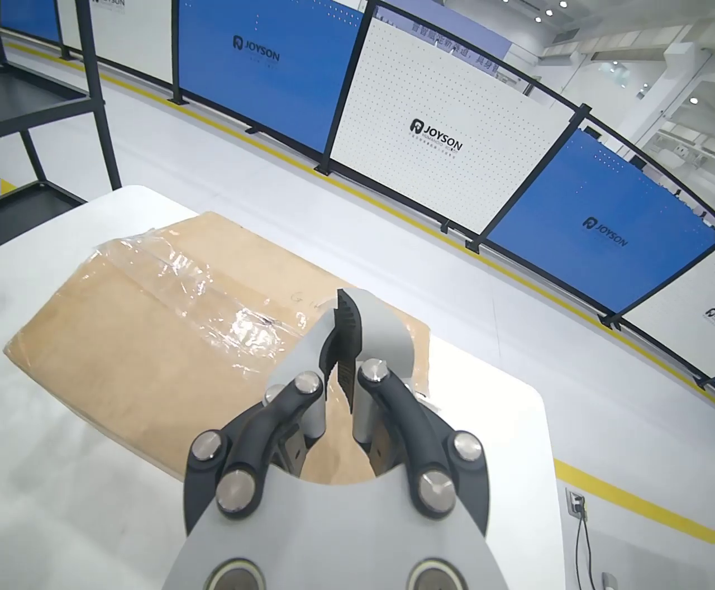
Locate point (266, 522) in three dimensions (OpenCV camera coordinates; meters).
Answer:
(-0.016, 0.045, 0.052)

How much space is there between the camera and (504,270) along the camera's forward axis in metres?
2.252

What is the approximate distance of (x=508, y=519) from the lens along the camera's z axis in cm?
38.2

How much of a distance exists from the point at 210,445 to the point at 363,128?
238.5 cm

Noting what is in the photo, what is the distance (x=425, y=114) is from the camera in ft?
6.077

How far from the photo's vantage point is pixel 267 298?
0.276 meters

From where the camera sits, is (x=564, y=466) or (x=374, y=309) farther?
(x=564, y=466)

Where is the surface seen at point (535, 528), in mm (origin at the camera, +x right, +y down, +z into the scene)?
(290, 356, 385)

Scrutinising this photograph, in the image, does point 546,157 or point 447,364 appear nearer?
point 447,364

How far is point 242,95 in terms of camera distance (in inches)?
83.39

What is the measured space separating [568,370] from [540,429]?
5.420 feet

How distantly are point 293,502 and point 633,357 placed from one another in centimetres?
323.1

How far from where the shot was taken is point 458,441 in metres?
0.069

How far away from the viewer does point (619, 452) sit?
1428 millimetres

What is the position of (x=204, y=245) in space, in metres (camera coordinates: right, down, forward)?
(-0.154, -0.052, 0.293)

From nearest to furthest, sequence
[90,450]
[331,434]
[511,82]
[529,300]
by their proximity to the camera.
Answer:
1. [331,434]
2. [90,450]
3. [511,82]
4. [529,300]

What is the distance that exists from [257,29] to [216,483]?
2666 millimetres

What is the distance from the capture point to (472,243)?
90.33 inches

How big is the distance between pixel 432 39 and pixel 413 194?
1026mm

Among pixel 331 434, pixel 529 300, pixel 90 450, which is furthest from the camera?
pixel 529 300

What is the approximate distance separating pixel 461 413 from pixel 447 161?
6.609 ft

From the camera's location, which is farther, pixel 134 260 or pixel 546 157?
pixel 546 157

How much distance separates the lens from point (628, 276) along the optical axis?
6.511ft
